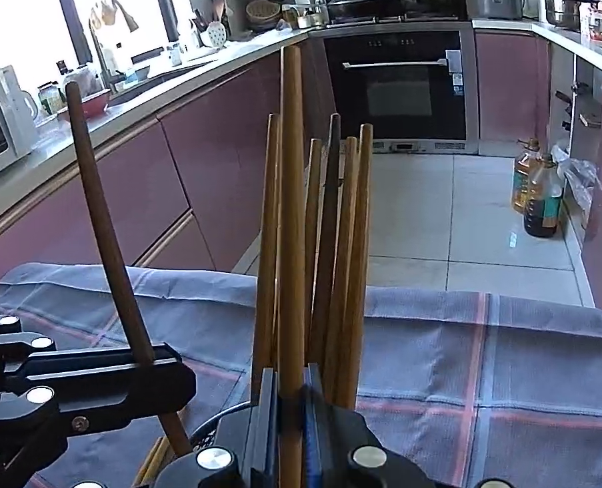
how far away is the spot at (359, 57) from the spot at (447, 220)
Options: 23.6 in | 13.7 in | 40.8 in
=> 40.8 in
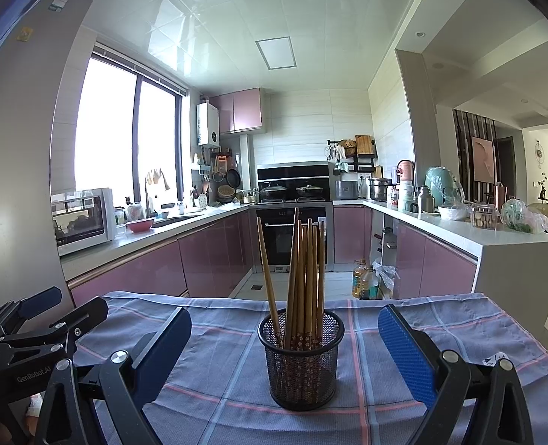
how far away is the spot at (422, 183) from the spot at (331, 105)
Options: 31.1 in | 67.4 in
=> 67.4 in
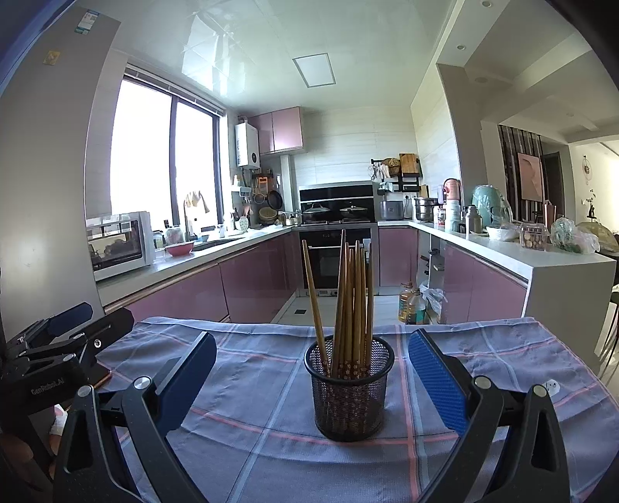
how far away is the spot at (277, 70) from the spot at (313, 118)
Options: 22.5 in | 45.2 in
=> 45.2 in
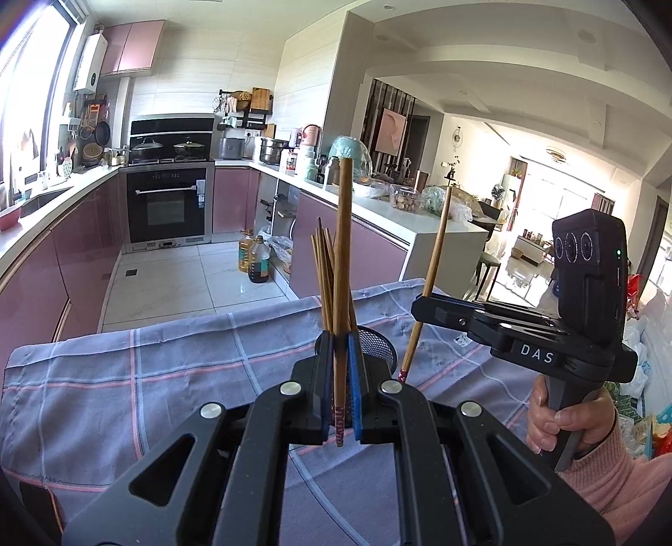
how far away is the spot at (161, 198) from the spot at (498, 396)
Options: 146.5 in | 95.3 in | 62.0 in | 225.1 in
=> 95.3 in
